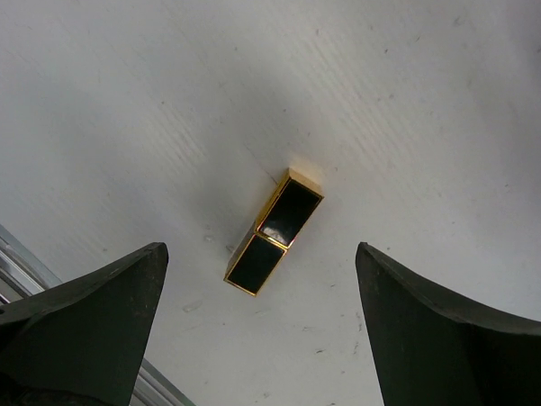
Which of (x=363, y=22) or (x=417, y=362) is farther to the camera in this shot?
(x=363, y=22)

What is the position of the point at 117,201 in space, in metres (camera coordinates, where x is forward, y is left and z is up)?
(0.216, 0.094, 0.001)

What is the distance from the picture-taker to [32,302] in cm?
8.4

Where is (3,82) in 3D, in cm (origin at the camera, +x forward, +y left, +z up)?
(19.6, 14.8, 6.7)

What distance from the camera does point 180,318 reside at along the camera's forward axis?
0.24 metres

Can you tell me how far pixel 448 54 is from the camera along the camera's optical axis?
18.6cm

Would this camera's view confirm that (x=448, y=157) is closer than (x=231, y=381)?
Yes

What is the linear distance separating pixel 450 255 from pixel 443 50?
12.2 cm

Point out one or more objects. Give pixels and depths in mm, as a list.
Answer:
- black-and-gold lipstick (274, 231): 196 mm

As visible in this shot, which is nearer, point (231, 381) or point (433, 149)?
point (433, 149)

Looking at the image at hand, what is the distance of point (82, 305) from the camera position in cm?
8.4

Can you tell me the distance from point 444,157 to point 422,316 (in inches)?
5.75

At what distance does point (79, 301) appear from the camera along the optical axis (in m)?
0.08

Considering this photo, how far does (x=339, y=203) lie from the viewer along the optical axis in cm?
21.3

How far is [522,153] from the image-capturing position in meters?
0.20

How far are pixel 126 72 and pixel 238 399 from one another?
237 millimetres

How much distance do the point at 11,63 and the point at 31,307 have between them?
6.90 inches

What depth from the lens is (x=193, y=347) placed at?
0.818 ft
